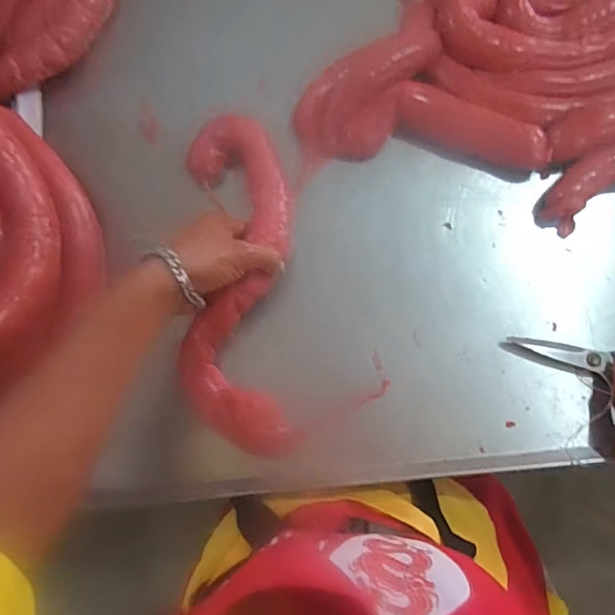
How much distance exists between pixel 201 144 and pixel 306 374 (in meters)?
0.250

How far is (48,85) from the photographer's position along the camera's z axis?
58.0cm

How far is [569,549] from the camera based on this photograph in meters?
1.155

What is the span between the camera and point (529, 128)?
1.672 feet

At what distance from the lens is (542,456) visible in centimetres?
49.2

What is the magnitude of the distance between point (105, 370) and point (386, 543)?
23.4 centimetres

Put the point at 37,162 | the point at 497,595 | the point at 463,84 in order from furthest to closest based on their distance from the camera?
the point at 463,84 > the point at 37,162 > the point at 497,595

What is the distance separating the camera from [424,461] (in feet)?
1.646

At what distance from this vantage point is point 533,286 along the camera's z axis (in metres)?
0.518

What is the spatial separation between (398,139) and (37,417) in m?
0.411

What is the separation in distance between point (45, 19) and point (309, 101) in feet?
0.865

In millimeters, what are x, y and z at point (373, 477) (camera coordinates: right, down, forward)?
(66, 168, 507)

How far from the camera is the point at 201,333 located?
1.631ft

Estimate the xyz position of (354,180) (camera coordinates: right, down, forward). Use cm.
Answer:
(5.0, -12.8, 53.7)

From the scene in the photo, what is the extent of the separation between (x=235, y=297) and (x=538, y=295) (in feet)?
0.989

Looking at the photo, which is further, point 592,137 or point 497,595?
point 592,137

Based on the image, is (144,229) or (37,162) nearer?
(37,162)

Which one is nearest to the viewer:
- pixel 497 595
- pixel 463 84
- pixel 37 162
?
pixel 497 595

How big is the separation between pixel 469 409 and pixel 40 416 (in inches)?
14.38

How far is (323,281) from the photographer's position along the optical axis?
0.520m

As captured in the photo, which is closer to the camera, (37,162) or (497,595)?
(497,595)

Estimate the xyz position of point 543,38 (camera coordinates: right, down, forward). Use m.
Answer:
(0.244, -0.275, 0.531)

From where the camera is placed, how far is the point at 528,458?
49.3 centimetres
